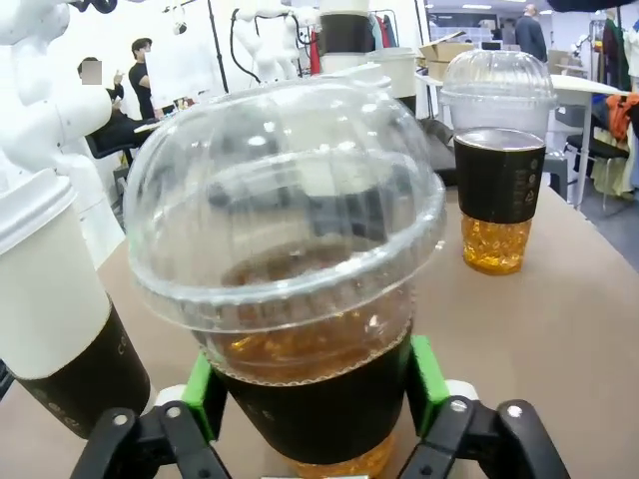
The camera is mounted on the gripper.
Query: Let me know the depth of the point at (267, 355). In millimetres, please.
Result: 86 mm.
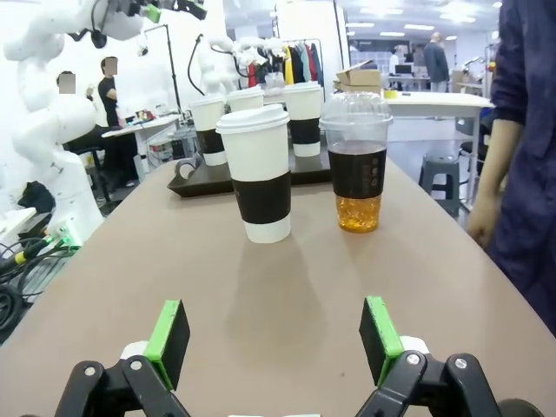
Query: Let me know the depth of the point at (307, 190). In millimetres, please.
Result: 559 mm.
